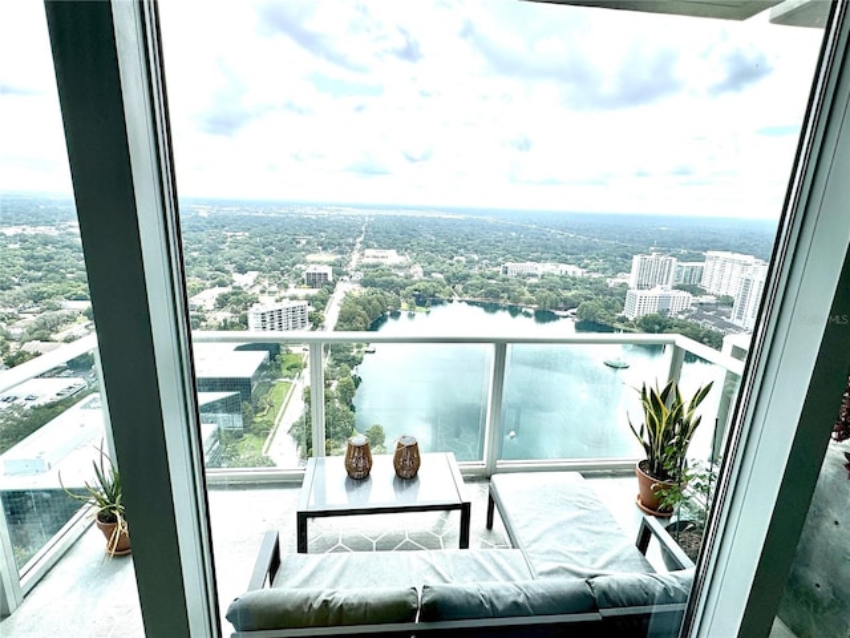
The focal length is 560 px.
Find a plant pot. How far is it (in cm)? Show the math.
Location: (650, 492)
Endpoints: (639, 463), (663, 517)
Apparent size = √((663 - 639)² + (517 - 463)²) = 59 px
True size ≈ 33.2 cm
Distance = focal length · true size / apparent size = 560 · 33.2 / 59 = 315.1 cm
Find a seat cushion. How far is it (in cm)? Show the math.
Location: (400, 568)
Endpoints: (278, 573), (525, 562)
Apparent size = √((525 - 278)² + (573 - 562)²) = 247 px
True size ≈ 109.5 cm
Distance = focal length · true size / apparent size = 560 · 109.5 / 247 = 248.3 cm
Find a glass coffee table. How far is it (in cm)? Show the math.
Location: (381, 491)
Endpoints: (299, 495), (465, 488)
Apparent size = √((465 - 299)² + (495 - 488)²) = 166 px
True size ≈ 90.6 cm
Distance = focal length · true size / apparent size = 560 · 90.6 / 166 = 305.6 cm
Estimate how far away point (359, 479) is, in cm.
311.5
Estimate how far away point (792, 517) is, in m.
1.444
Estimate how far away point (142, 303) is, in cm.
112.3
